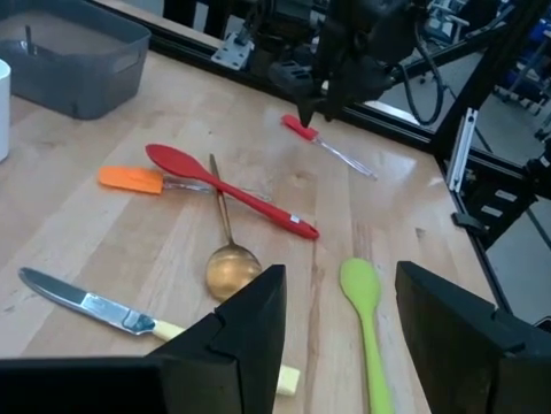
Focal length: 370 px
Question: From the camera's viewpoint, is pixel column 169, row 98 closer in than pixel column 383, row 381?
Answer: nope

Question: What's the z-distance of pixel column 250, row 297 from the camera? Reply in plain English.
Answer: Seen from the camera, pixel column 250, row 297 lies at a depth of 8.2 centimetres.

Question: How do pixel column 83, row 38 and pixel column 279, row 270 compare, which is closer to the camera? Reply in plain English.
Answer: Between pixel column 83, row 38 and pixel column 279, row 270, the one that comes first in depth is pixel column 279, row 270.

Question: How far is pixel column 167, row 124 from where the picture was taken? Reply in plain English.
Answer: From the viewpoint of this photo, pixel column 167, row 124 is 48.0 centimetres away.

